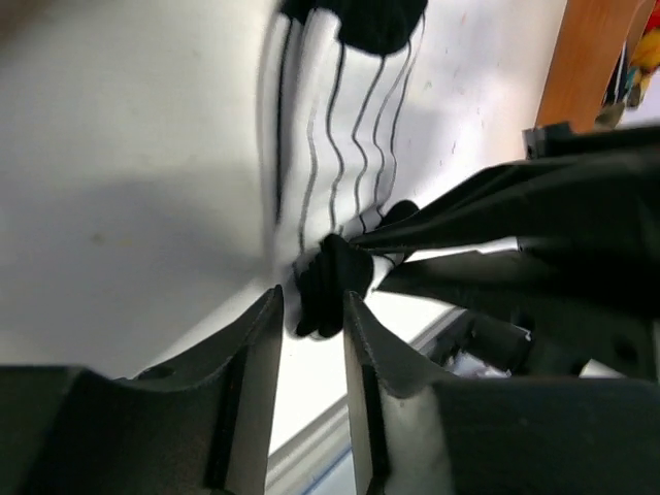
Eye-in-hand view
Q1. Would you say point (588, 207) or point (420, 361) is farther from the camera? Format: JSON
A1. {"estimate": "point (588, 207)"}

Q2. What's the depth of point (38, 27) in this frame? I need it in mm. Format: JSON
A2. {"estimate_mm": 80}

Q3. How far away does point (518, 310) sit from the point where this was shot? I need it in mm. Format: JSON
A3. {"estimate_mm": 135}

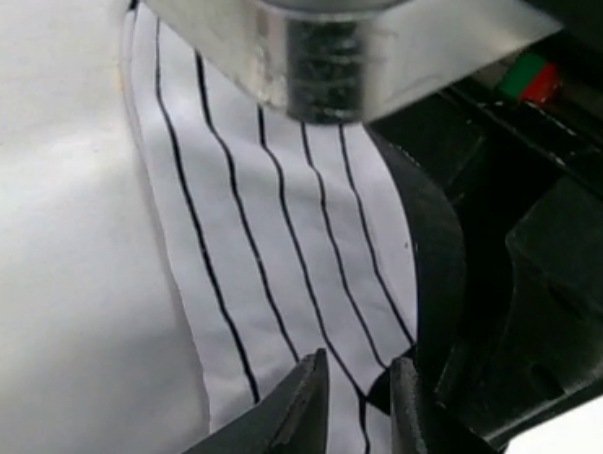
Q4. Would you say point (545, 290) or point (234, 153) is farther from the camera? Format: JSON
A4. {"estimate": "point (234, 153)"}

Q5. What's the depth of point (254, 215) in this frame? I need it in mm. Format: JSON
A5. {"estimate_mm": 206}

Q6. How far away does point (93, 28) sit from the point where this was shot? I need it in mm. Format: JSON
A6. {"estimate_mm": 195}

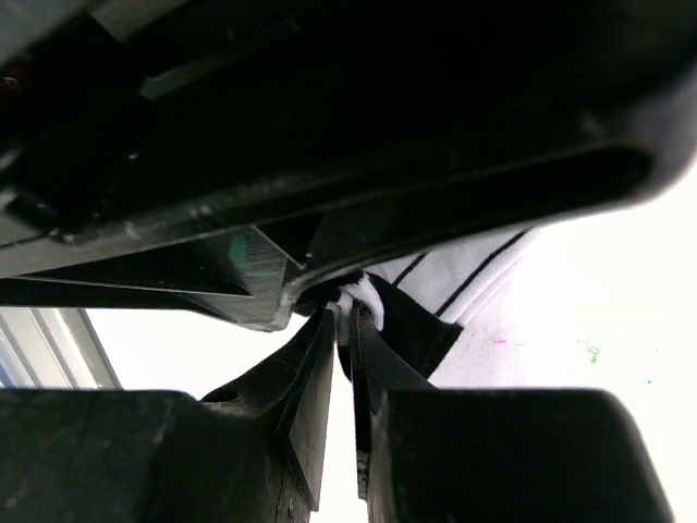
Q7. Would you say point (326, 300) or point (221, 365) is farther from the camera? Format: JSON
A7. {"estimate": "point (221, 365)"}

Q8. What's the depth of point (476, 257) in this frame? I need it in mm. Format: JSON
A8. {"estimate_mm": 135}

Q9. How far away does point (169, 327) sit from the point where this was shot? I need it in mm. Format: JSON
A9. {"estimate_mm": 190}

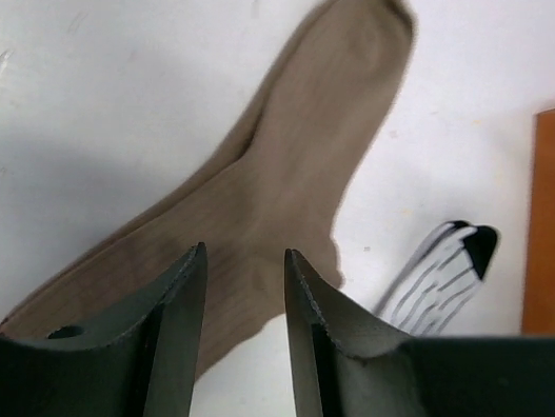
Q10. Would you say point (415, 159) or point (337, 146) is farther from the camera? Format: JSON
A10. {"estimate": "point (415, 159)"}

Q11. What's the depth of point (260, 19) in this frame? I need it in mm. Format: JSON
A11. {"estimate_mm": 190}

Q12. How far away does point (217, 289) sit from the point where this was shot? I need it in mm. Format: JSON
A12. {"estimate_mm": 191}

